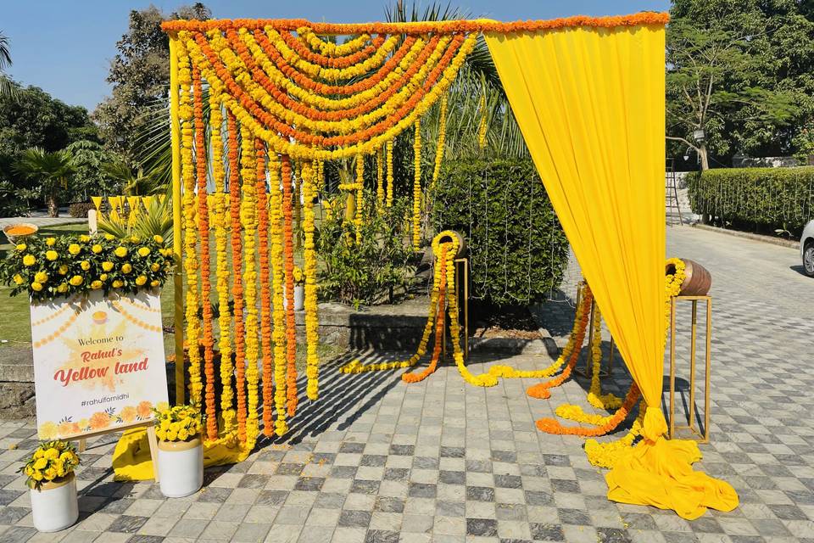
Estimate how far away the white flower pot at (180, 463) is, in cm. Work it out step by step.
Edge pixels: (180, 441), (180, 497)
Actual size ≈ 36.9 cm
Apparent size = 497 - 441 = 56 px
Focal length ≈ 560 px
Distance = focal length * actual size / apparent size = 560 * 36.9 / 56 = 369.0 cm
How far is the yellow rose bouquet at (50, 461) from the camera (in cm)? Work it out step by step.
Edge pixels: (20, 471), (77, 450)
Actual size ≈ 35.6 cm
Apparent size = sqrt((77 - 20)^2 + (471 - 450)^2) = 61 px
Distance = focal length * actual size / apparent size = 560 * 35.6 / 61 = 326.8 cm
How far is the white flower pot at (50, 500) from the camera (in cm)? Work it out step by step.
Edge pixels: (53, 482), (53, 532)
Actual size ≈ 29.4 cm
Apparent size = 532 - 482 = 50 px
Distance = focal length * actual size / apparent size = 560 * 29.4 / 50 = 329.3 cm
